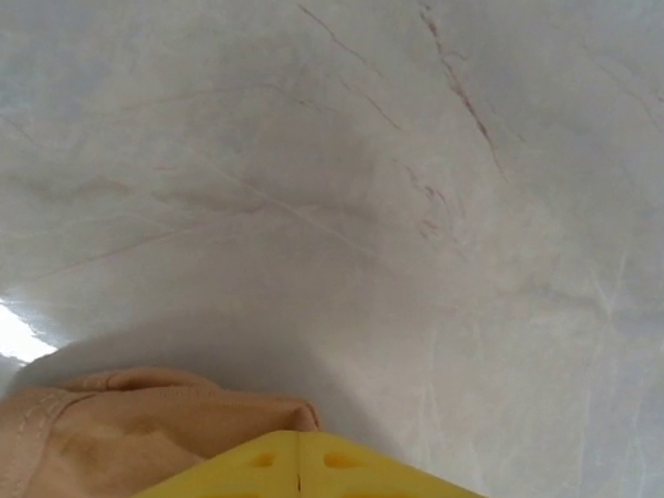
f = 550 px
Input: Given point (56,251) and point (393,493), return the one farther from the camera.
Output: point (56,251)
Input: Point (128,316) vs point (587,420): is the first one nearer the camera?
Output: yes
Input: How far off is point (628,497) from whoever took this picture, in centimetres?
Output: approx. 13.2 centimetres
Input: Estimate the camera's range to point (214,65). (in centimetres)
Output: approx. 9.3 centimetres
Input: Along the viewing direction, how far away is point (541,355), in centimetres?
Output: approx. 11.8 centimetres
